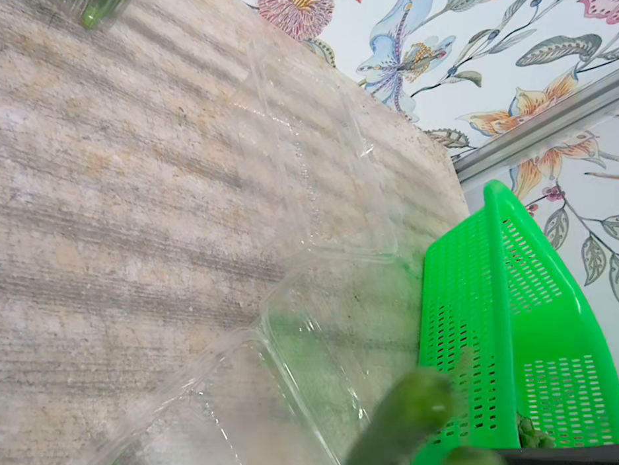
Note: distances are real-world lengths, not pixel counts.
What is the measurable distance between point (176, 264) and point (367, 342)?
0.672 ft

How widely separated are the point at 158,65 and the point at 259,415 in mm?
257

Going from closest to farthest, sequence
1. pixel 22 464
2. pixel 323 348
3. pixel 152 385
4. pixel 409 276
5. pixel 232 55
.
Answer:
1. pixel 22 464
2. pixel 152 385
3. pixel 323 348
4. pixel 232 55
5. pixel 409 276

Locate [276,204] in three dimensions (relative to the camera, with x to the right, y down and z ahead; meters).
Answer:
(-0.032, -0.022, 0.392)

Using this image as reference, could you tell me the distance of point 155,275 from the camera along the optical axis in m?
0.261

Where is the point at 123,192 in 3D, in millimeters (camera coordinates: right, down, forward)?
(-119, -24, 269)

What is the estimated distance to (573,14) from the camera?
25.48 inches

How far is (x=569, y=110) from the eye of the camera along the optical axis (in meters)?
0.796

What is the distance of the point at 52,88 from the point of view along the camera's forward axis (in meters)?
0.258

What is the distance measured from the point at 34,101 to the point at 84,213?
0.071 metres

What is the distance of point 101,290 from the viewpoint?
0.750 feet

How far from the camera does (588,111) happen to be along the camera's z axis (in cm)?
78.9

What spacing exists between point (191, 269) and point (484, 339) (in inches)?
9.87

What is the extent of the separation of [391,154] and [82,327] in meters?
0.501

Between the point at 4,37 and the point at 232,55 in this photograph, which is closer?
the point at 4,37

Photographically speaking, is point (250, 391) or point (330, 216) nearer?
point (250, 391)

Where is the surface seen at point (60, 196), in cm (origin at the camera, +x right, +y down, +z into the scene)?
(-14.2, -2.0, 23.2)

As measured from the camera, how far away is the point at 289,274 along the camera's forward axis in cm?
36.7

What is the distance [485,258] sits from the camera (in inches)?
18.28

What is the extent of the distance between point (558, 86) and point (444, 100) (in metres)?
0.167

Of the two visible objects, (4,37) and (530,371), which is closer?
(4,37)

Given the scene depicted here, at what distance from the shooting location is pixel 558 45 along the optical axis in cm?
69.1

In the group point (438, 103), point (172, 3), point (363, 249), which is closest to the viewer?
point (172, 3)
